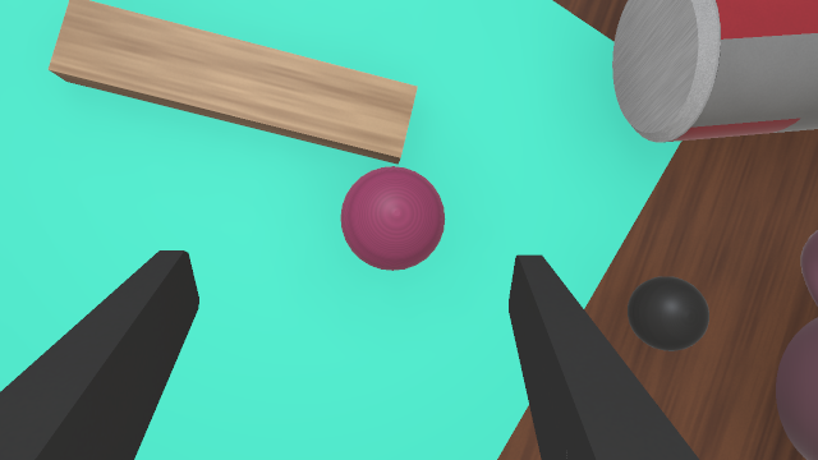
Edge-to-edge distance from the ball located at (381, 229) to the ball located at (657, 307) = 3.3 in
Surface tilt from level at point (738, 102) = 52 deg
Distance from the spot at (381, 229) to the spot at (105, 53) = 5.1 in
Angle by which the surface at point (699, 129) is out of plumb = 14 deg
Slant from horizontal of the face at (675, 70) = 90 deg
